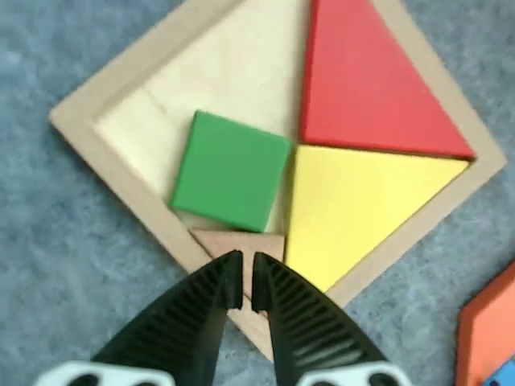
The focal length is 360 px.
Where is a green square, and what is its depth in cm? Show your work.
Position in the image: (229, 170)
Opposite edges: (182, 158), (278, 188)
Size in the image = √((278 - 182)² + (188 - 158)²) = 101 px
True size ≈ 3.6 cm
Depth = focal length · true size / size in the image = 360 · 3.6 / 101 = 12.8 cm
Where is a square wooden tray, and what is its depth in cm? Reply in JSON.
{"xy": [88, 121], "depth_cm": 12.4}
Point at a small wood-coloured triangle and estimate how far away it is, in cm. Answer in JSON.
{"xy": [241, 240], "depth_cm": 13.8}
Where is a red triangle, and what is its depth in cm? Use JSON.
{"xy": [362, 88], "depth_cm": 13.5}
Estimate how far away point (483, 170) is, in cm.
14.6
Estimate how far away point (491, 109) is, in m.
0.154
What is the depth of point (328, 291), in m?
0.141
